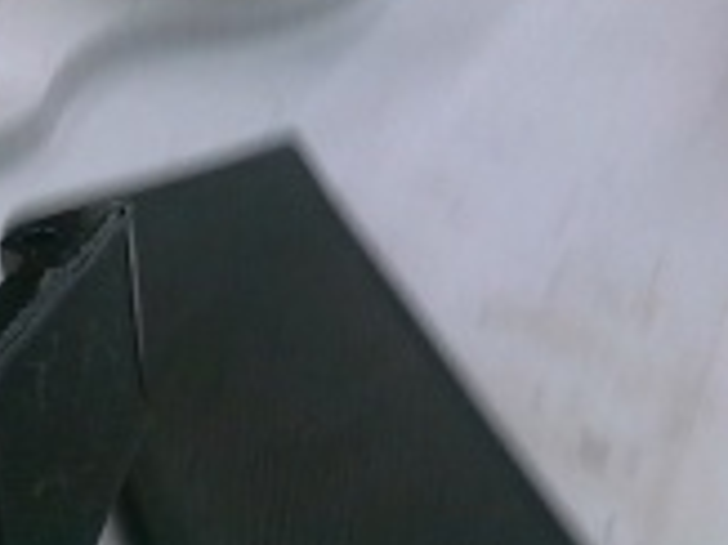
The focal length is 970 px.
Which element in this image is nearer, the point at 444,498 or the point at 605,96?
the point at 444,498

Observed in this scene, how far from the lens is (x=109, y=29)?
0.342 metres

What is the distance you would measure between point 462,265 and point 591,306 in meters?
0.041

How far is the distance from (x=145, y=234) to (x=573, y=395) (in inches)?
5.06

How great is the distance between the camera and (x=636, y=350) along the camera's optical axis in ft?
0.933

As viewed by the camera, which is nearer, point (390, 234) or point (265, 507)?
point (265, 507)

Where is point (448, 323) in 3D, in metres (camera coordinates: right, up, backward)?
(0.025, -0.015, -0.285)

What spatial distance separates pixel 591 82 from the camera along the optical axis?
0.367m

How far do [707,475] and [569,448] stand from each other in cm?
3.8

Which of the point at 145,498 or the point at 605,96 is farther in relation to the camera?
the point at 605,96

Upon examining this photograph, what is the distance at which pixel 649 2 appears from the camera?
40.7 centimetres

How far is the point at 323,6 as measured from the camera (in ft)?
1.226

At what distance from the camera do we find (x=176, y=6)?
1.159 ft

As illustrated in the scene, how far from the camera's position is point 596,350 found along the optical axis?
28.3 cm

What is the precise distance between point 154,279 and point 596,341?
0.421 ft

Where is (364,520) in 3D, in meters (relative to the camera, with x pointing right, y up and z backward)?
(0.000, -0.057, -0.223)

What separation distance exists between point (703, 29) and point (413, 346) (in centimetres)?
22.5

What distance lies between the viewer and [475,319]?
0.943 feet

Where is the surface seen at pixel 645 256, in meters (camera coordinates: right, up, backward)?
(0.090, 0.005, -0.310)

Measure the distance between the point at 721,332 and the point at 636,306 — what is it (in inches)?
1.04

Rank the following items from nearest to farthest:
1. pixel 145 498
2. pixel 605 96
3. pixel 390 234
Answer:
pixel 145 498 → pixel 390 234 → pixel 605 96

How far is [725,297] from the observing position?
11.86 inches

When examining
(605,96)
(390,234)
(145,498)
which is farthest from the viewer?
(605,96)
